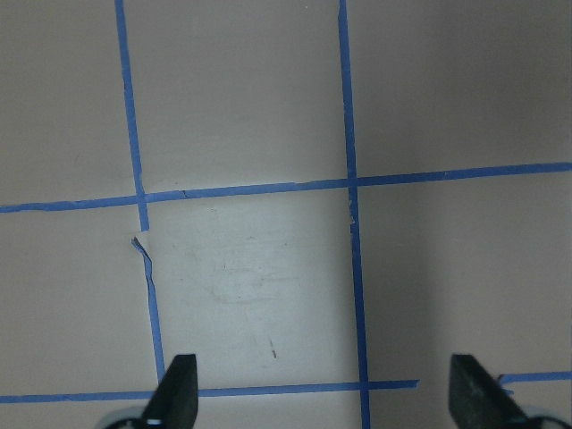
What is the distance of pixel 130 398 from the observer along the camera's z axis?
1.670 feet

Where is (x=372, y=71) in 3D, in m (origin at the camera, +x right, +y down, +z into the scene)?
(0.090, -0.157, 0.448)

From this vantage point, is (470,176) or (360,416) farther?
(360,416)

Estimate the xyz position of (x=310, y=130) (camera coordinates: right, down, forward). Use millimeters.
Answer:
(24, -95, 459)

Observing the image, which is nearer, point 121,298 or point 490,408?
point 490,408

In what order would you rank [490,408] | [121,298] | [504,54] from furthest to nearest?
[121,298]
[504,54]
[490,408]

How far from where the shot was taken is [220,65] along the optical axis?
45.6cm

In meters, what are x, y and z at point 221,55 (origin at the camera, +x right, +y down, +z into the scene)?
(-0.074, -0.176, 0.454)

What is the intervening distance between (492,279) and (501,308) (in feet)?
0.119

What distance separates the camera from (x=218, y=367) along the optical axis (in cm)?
49.8

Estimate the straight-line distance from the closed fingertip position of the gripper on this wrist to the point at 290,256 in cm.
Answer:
31.7

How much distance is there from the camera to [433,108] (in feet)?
1.473

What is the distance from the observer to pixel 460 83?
44.4 cm

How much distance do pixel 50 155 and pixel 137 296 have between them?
19.2cm

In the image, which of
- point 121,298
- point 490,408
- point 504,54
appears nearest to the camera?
point 490,408

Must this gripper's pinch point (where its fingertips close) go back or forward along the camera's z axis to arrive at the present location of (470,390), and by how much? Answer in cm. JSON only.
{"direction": "back", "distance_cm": 3.2}

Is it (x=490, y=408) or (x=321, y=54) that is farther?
(x=321, y=54)

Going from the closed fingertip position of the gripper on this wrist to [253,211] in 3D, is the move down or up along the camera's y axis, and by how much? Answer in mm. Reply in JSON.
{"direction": "up", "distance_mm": 63}

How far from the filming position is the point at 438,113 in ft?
1.474

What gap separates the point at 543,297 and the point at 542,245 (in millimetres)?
60

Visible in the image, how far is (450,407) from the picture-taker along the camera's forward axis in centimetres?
14.5

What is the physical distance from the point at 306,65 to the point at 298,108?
46 mm

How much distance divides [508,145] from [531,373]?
0.263m

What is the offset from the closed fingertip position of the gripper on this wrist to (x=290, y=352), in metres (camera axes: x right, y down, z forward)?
(-0.010, 0.104, 0.330)

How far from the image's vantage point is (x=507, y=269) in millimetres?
465

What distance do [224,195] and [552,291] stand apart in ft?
1.265

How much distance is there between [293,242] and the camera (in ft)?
1.559
